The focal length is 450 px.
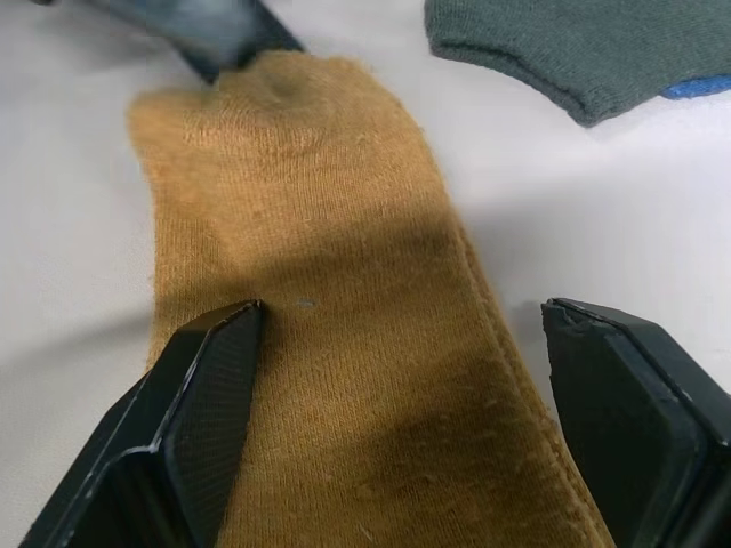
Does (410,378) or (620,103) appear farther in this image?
(620,103)

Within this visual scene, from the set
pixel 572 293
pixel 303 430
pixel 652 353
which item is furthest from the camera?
pixel 572 293

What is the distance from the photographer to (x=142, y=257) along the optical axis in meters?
0.110

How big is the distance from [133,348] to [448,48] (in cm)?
13.7

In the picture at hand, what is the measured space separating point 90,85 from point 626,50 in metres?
0.172

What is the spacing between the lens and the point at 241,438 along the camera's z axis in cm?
8.3

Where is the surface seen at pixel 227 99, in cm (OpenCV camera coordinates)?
(-3.2, -4.2, 10.9)

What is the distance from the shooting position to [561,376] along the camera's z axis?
8.5 cm

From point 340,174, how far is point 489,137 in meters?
0.061

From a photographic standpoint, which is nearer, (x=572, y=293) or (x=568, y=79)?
(x=572, y=293)

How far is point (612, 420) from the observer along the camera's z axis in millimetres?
69

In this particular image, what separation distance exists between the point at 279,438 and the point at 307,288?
3.2 cm

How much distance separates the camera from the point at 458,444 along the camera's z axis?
86mm

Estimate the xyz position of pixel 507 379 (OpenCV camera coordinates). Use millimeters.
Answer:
(31, 22, 93)

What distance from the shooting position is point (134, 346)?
0.332ft

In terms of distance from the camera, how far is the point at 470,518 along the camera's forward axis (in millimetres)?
79

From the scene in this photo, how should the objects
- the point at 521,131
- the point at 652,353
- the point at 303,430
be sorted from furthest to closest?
1. the point at 521,131
2. the point at 303,430
3. the point at 652,353

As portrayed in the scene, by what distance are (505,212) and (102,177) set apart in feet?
0.358

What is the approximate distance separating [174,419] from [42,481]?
0.167 feet

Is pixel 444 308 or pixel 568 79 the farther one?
pixel 568 79

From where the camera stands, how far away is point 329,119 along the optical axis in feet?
0.358

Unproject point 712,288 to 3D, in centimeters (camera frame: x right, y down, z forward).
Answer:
(9.7, 0.4, 12.3)

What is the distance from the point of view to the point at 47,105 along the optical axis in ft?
0.416
